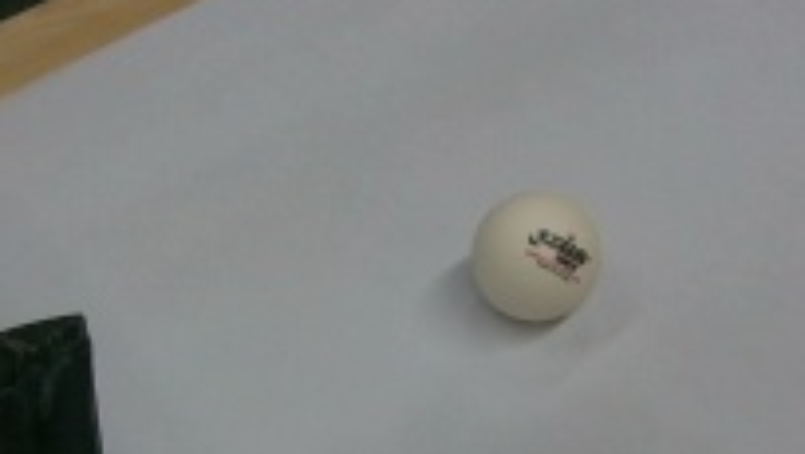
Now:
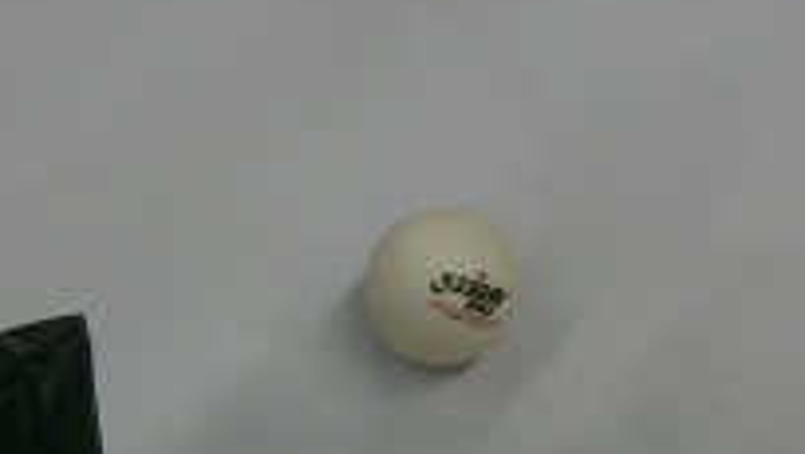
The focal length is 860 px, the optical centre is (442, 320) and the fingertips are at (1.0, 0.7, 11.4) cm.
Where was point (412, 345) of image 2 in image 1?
[508, 299]
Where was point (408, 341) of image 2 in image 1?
[504, 294]
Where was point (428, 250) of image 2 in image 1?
[527, 215]
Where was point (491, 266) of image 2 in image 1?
[578, 232]
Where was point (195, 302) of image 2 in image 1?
[320, 267]
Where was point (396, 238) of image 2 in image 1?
[501, 210]
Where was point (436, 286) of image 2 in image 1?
[532, 238]
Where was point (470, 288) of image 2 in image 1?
[560, 244]
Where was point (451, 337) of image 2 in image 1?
[541, 289]
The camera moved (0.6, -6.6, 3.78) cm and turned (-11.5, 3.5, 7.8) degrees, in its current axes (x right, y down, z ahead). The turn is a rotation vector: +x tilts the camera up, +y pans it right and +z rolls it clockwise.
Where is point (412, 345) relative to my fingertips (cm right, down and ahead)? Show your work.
In image 1: (508, 299)
Lens distortion: small
With the camera's turn undone = (508, 299) rotated by (11.5, -3.5, -7.8) degrees = (441, 118)
Parallax in y = 118 - 345 = -227 px
Pixels from centre = 118 - 320 = -202 px
Depth = (focal length · move down - pixels from centre · move ahead) / parallax = (860 · (-6.6) - (-202) · 3.78) / (-227) = (-5676 - (-763.56)) / (-227) = -4912.44 / (-227) = 21.6 cm
Right of the camera = (x - centre x) · depth / focal length = (412 - 442) · 21.6 / 860 = -0.8 cm
Down from the camera = (y - centre y) · depth / focal length = (345 - 320) · 21.6 / 860 = 0.6 cm
Offset = (right, down, depth) - fingertips = (-0.8, 0.6, 21.6) - (1.0, 0.7, 11.4) = (-1.8, -0.1, 10.2) cm
Would the fingertips close on that exact spot? no
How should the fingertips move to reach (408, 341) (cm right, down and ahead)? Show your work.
In image 1: (504, 294)
Lens distortion: small
With the camera's turn undone = (504, 294) rotated by (11.5, -3.5, -7.8) degrees = (436, 114)
Parallax in y = 114 - 341 = -227 px
Pixels from centre = 114 - 320 = -206 px
Depth = (focal length · move down - pixels from centre · move ahead) / parallax = (860 · (-6.6) - (-206) · 3.78) / (-227) = (-5676 - (-778.68)) / (-227) = -4897.32 / (-227) = 21.6 cm
Right of the camera = (x - centre x) · depth / focal length = (408 - 442) · 21.6 / 860 = -0.9 cm
Down from the camera = (y - centre y) · depth / focal length = (341 - 320) · 21.6 / 860 = 0.5 cm
Offset = (right, down, depth) - fingertips = (-0.9, 0.5, 21.6) - (1.0, 0.7, 11.4) = (-1.9, -0.2, 10.2) cm
Would the fingertips close on that exact spot? no
